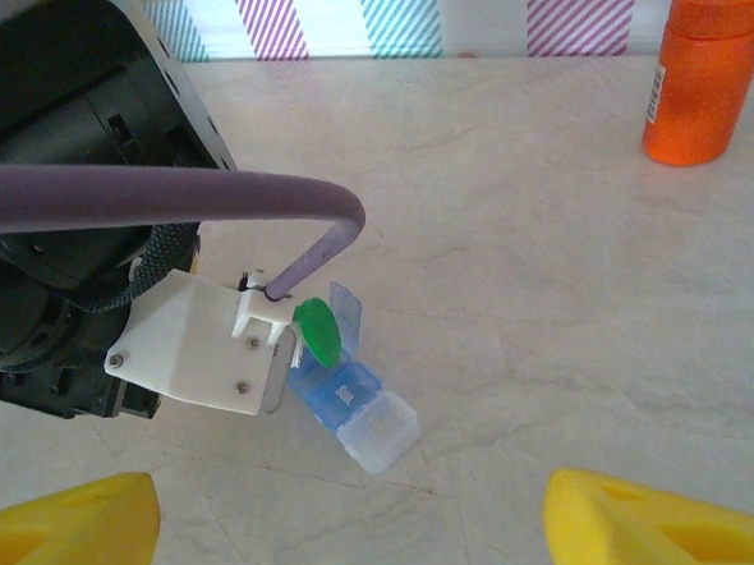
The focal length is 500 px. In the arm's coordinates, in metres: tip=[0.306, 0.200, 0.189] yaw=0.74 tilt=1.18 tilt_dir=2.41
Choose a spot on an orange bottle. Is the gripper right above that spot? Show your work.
Orange bottle: pixel (704, 70)
Where the gripper would land: below the image
Offset right in the image ~ 0.198 m
Offset up in the image ~ 0.266 m
Image right, in the arm's axes = (cos(yaw), sin(yaw)) = (cos(0.74), sin(0.74)) = (0.738, 0.674)
Image up, in the arm's axes = (-sin(yaw), cos(yaw)) = (-0.674, 0.738)
Move = offset right * image right + offset up * image up = 0.198 * (0.738, 0.674) + 0.266 * (-0.674, 0.738) = (-0.033, 0.330) m
New position = tip + move = (0.306, 0.200) + (-0.033, 0.330) = (0.273, 0.530) m
Distance to move = sqrt((-0.033)**2 + 0.330**2) = 0.332 m
Lined up (within 0.02 m)? 0.332 >= 0.02, so no
